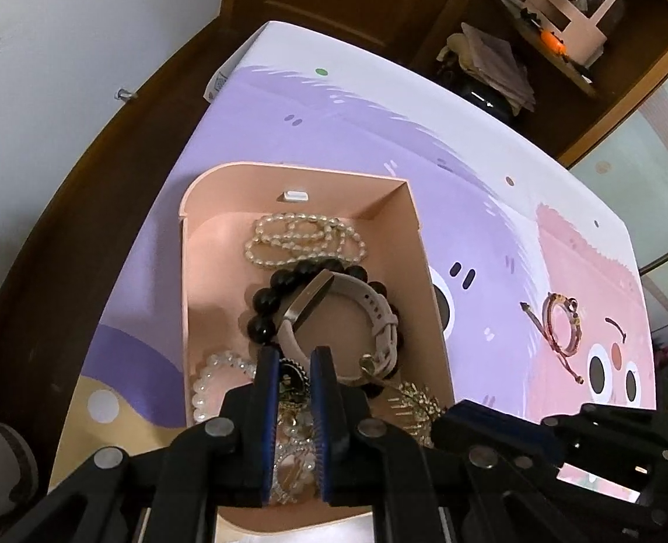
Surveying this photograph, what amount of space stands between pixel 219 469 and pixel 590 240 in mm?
505

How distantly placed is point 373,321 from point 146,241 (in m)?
0.14

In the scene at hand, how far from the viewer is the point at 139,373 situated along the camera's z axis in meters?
0.16

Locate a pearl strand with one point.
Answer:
(304, 237)

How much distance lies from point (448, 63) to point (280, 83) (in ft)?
3.87

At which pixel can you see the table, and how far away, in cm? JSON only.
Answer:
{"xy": [349, 66], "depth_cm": 33.5}

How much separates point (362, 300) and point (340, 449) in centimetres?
13.6

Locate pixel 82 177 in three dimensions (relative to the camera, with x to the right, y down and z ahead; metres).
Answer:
(-0.690, -0.265, 0.797)

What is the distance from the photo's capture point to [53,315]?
66.9cm

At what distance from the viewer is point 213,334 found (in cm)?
18.1

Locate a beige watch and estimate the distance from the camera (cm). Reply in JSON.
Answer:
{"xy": [349, 304], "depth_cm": 21.4}

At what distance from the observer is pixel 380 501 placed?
64mm

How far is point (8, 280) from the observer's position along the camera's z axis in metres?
0.60

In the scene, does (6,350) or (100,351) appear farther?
(6,350)

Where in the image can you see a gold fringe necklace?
[413,407]

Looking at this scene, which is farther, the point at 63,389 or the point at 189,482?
the point at 63,389

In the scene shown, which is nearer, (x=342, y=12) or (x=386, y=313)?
(x=386, y=313)

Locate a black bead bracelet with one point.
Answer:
(266,311)

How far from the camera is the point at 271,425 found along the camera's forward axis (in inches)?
3.27

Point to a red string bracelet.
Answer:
(562, 325)

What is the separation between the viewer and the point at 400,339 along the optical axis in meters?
0.21

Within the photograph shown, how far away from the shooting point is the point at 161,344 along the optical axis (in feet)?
0.56

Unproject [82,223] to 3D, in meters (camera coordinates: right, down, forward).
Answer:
(-0.659, -0.130, 0.777)
